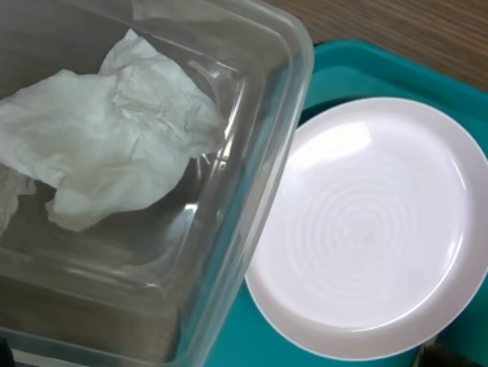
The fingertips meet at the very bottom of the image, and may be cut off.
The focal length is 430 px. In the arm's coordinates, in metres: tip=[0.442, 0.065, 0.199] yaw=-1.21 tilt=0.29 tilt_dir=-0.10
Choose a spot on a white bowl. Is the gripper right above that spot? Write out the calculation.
White bowl: pixel (369, 263)
Going straight down, the gripper lands at: (177, 203)
Error right in the image ≈ 0.142 m
Error up in the image ≈ -0.047 m
Image right, in the arm's axes = (cos(yaw), sin(yaw)) = (cos(-1.21), sin(-1.21)) = (0.353, -0.936)
Image up, in the arm's axes = (-sin(yaw), cos(yaw)) = (0.936, 0.353)
Move = error right · image right + error up · image up = 0.142 · (0.353, -0.936) + (-0.047) · (0.936, 0.353) = (0.006, -0.150) m
New position = tip + move = (0.442, 0.065) + (0.006, -0.150) = (0.448, -0.085) m
Distance to move = √(0.006² + (-0.150)²) = 0.150 m
Lined up (within 0.02 m)? 0.150 ≥ 0.02, so no
